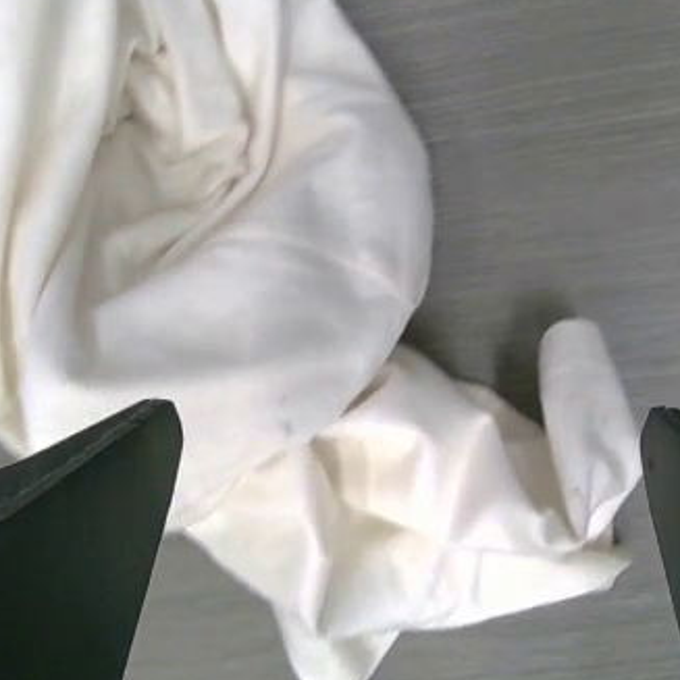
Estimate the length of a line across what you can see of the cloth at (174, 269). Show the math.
True span ≈ 19.3 cm
Edge pixels: (8, 447), (370, 60)
Span in the image = √((370 - 8)² + (447 - 60)²) = 530 px
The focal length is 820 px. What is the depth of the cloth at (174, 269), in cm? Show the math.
Distance from the camera = focal length · true span / span in the image = 820 · 19.3 / 530 = 29.9 cm
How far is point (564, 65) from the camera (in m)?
0.324
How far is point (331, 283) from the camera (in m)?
0.281
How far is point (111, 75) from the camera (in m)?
0.270
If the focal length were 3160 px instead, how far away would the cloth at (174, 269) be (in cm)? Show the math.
Distance from the camera = focal length · true span / span in the image = 3160 · 19.3 / 530 = 115.1 cm
